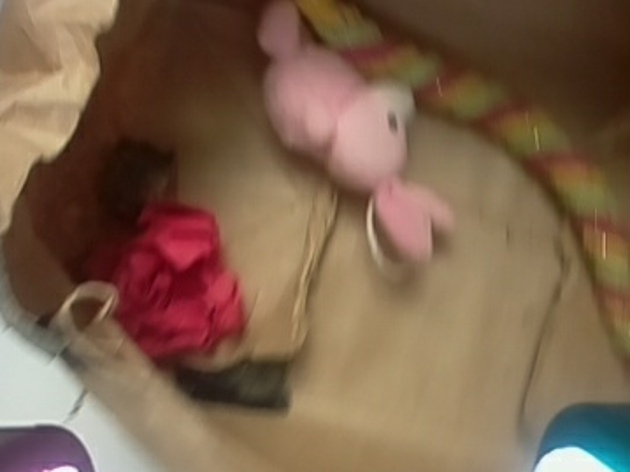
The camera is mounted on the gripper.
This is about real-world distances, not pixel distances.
- point-to-point distance the point at (171, 34)–the point at (251, 262): 11.4 centimetres
- the point at (422, 85) distance from lens: 25.3 centimetres
- distance from camera to the point at (327, 207): 26.7 centimetres
- the point at (516, 107) camera depth: 26.0 centimetres
- distance camera to the point at (171, 34): 27.3 centimetres
- depth reading for the point at (548, 334): 26.0 centimetres
- camera-to-point at (146, 150) distance: 26.7 centimetres
